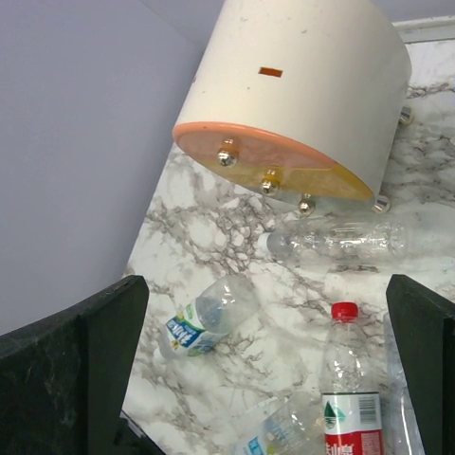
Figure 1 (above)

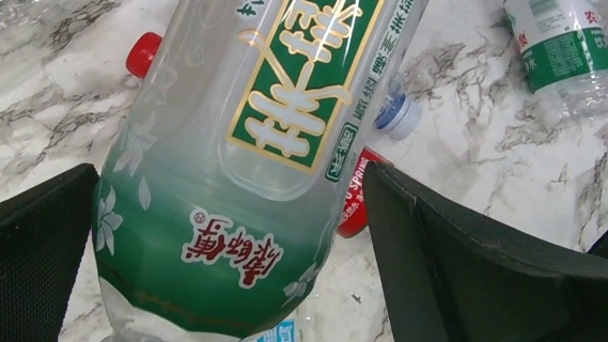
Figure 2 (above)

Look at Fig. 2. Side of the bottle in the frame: right.
